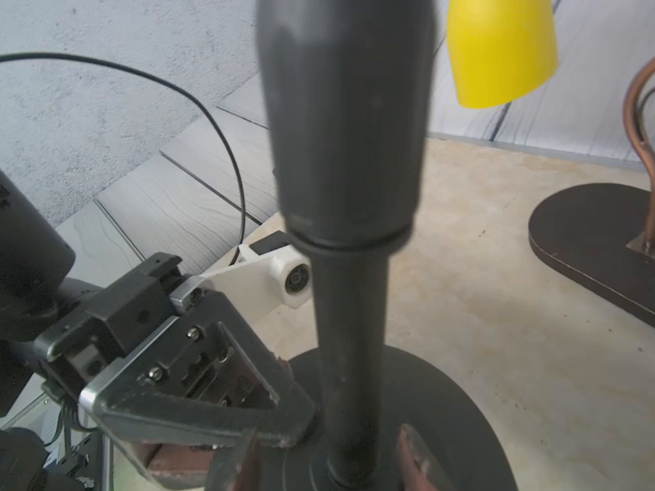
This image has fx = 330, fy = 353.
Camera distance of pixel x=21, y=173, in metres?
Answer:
around 0.491 m
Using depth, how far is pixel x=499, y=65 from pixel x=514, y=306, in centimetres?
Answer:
around 21.4 cm
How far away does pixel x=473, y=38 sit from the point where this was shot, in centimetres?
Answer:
around 26.4 cm
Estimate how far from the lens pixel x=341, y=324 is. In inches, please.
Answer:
around 2.6 in
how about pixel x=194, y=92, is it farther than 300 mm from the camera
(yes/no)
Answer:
yes
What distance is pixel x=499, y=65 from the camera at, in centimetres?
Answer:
around 26.5 cm
